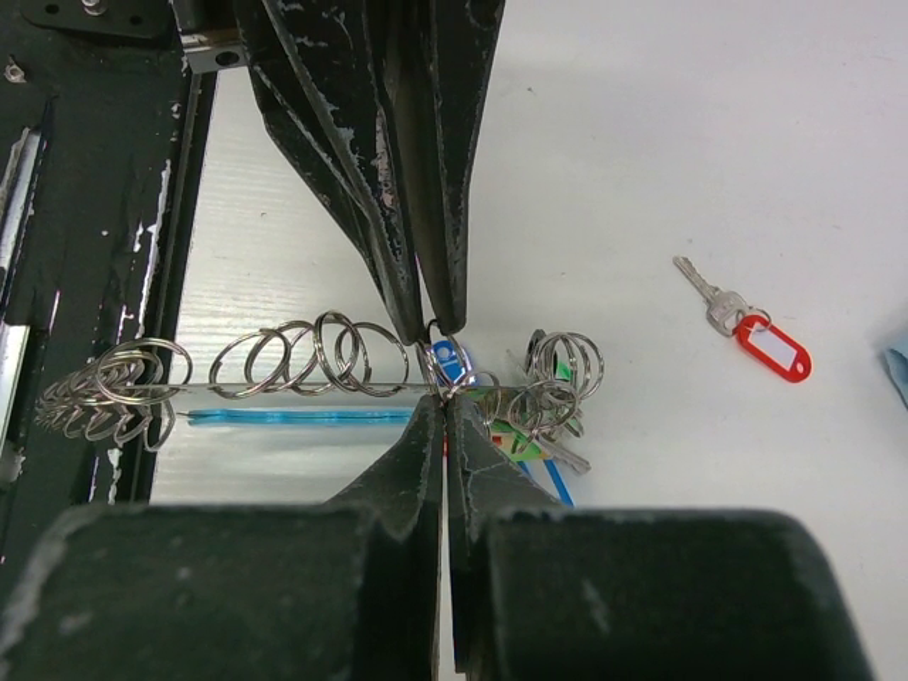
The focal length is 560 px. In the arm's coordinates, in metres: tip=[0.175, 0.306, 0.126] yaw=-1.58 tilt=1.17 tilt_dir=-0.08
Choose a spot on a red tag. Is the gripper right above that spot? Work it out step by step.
Red tag: at (752, 338)
Spot straight below the gripper: (407, 445)
Error right in the image: about 0.186 m
Error up in the image: about 0.061 m
Image right, in the arm's axes = (cos(yaw), sin(yaw)) = (cos(-1.58), sin(-1.58)) = (-0.009, -1.000)
Image up, in the arm's axes = (-sin(yaw), cos(yaw)) = (1.000, -0.009)
Move = error right * image right + error up * image up = 0.186 * (-0.009, -1.000) + 0.061 * (1.000, -0.009) = (0.059, -0.187) m
Target = tip + move = (0.175, 0.306) + (0.059, -0.187) = (0.234, 0.119) m
Distance to move = sqrt(0.059^2 + (-0.187)^2) = 0.196 m
Lined up (within 0.02 m)? 0.196 >= 0.02, so no
